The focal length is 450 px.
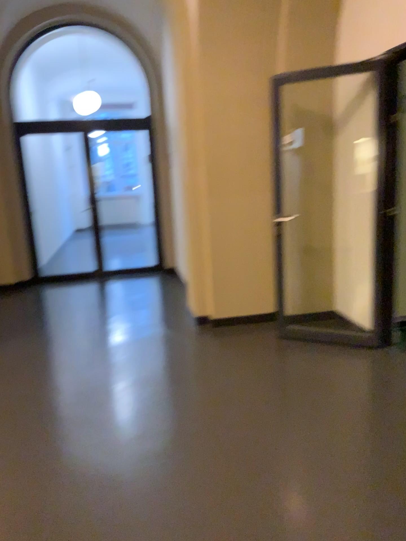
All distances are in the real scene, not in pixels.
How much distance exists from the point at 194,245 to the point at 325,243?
1182mm

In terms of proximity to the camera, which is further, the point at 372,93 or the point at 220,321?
the point at 220,321

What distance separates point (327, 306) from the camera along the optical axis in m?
4.19

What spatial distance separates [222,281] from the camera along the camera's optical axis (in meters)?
4.28

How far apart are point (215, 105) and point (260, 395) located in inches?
98.3

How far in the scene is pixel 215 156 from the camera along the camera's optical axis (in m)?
4.08

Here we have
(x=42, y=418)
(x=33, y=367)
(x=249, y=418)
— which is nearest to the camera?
(x=249, y=418)

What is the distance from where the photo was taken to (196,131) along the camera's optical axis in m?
4.04

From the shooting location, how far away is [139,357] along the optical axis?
3.65m

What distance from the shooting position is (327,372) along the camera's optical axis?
3213 millimetres

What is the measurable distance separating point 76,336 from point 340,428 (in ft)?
8.31

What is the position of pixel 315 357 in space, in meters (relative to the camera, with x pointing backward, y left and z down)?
(-3.48, -0.87, 0.71)

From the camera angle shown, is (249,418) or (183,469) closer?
(183,469)

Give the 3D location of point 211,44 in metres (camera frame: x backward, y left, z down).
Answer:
(-3.86, -0.08, -1.87)

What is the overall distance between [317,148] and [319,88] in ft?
1.63

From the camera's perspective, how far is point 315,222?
13.2 feet

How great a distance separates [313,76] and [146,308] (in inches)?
106

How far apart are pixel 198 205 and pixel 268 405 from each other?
6.62 feet

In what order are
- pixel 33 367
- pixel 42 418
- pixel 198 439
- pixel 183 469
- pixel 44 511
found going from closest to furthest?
pixel 44 511 → pixel 183 469 → pixel 198 439 → pixel 42 418 → pixel 33 367

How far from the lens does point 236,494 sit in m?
2.05

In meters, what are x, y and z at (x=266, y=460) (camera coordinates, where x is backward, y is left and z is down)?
(-2.27, -0.32, 0.98)

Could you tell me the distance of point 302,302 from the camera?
4113mm
